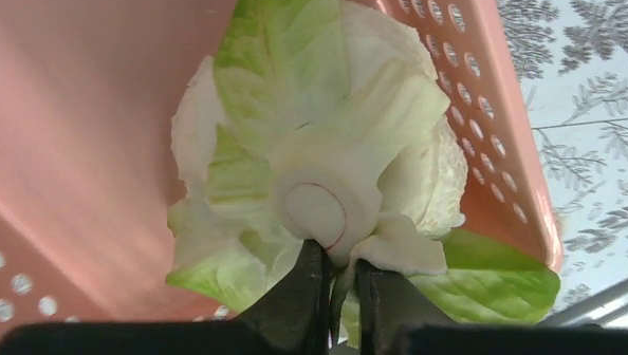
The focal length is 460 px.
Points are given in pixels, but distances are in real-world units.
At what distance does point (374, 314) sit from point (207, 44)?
0.468ft

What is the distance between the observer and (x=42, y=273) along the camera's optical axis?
0.208m

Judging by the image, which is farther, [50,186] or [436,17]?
[50,186]

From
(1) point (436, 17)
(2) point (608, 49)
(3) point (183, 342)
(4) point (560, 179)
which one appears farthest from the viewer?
(4) point (560, 179)

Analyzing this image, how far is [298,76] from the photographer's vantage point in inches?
4.79

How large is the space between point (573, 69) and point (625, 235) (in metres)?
0.120

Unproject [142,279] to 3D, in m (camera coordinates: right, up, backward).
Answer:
(-0.085, -0.051, -0.233)

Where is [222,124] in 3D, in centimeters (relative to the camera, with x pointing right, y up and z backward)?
(-2.7, 1.6, -13.9)

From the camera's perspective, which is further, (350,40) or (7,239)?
(7,239)

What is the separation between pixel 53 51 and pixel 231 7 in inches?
2.77

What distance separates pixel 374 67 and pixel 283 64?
0.080 feet

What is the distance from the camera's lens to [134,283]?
0.233 meters

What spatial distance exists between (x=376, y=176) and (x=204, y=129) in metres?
0.059

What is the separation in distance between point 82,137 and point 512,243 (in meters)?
0.180

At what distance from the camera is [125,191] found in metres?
0.211

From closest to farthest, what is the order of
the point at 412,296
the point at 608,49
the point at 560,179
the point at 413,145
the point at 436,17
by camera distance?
the point at 412,296, the point at 413,145, the point at 436,17, the point at 608,49, the point at 560,179

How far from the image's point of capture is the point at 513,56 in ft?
0.669

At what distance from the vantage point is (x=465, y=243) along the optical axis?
5.95 inches

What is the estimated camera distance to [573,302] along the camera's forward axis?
0.928 ft

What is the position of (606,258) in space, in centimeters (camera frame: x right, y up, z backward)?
(18.1, -5.0, -26.8)

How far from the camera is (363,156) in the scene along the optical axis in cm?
11.5

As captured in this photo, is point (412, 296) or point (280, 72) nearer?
point (412, 296)

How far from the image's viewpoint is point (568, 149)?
22.9cm
